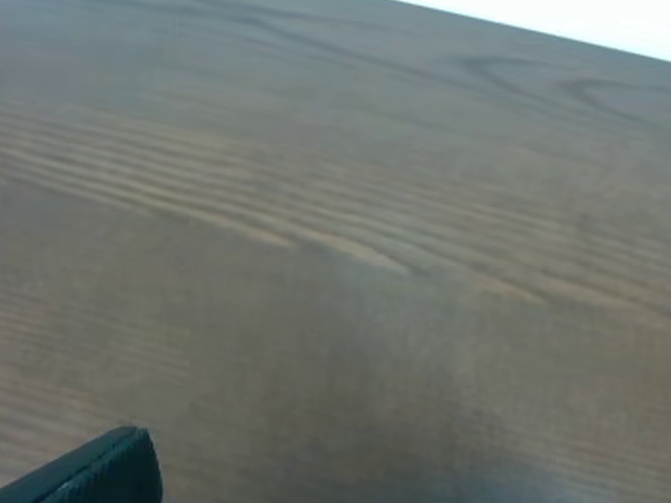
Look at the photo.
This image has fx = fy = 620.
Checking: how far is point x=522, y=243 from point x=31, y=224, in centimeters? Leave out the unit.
25.6
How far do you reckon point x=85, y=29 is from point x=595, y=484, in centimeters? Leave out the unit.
45.7
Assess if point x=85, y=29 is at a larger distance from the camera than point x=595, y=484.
yes
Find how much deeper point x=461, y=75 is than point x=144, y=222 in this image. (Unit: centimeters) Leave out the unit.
14.2
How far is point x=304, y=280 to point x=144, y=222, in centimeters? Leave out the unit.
9.1
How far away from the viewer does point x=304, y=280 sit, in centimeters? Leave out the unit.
31.7
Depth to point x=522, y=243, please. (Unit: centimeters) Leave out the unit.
34.4
